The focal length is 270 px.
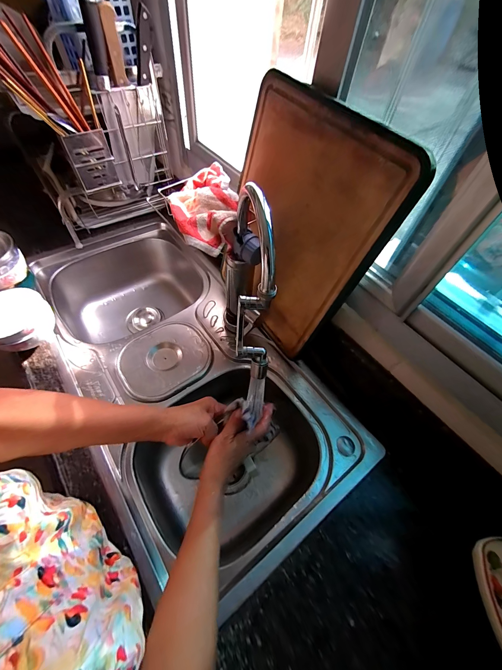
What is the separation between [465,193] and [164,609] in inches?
20.97

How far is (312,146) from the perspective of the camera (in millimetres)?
378

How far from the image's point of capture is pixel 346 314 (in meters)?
0.497

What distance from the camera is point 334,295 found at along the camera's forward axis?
0.439 meters

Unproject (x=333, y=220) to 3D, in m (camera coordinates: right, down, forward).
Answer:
(0.120, -0.166, 0.394)

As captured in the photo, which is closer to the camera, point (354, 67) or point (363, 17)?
point (363, 17)

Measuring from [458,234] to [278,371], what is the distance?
377 millimetres

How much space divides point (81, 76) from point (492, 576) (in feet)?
3.469

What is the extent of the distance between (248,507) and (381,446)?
30.2cm

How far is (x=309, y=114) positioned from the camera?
1.200 ft

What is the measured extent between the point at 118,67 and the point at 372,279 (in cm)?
62.1

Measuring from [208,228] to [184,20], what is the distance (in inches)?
15.68

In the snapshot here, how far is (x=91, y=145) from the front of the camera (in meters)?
0.552

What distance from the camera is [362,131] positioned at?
0.326 metres

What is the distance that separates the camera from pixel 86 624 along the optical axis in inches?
8.37

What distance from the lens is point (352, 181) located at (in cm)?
35.5

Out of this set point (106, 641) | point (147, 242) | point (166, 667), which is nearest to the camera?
point (106, 641)

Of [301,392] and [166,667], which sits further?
[301,392]

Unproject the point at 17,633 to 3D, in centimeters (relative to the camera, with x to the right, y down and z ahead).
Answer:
(-15.6, 19.9, 18.2)

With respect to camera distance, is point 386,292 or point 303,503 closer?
point 386,292

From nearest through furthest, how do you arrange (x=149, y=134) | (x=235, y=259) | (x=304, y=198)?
(x=304, y=198) → (x=235, y=259) → (x=149, y=134)

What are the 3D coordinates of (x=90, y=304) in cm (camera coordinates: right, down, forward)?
(-49.1, -9.3, 83.1)

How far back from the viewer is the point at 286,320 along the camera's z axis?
21.96 inches
